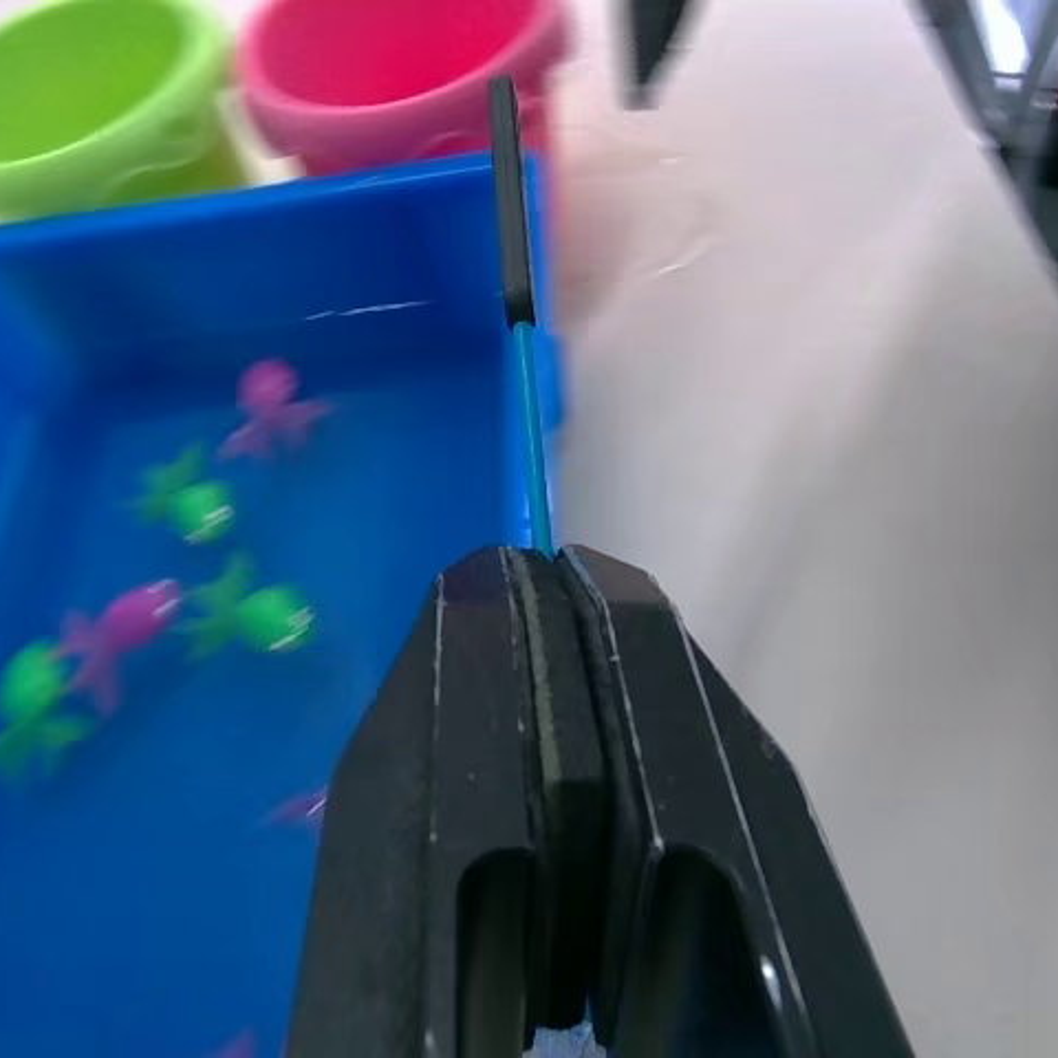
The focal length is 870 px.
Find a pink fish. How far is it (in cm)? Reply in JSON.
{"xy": [137, 616], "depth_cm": 24.3}
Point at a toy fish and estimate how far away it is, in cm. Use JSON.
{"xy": [197, 505], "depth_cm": 26.4}
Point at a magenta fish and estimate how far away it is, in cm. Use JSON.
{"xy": [270, 402], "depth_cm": 28.7}
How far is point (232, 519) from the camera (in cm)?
26.5
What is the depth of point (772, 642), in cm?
23.5
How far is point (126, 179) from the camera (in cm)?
28.4
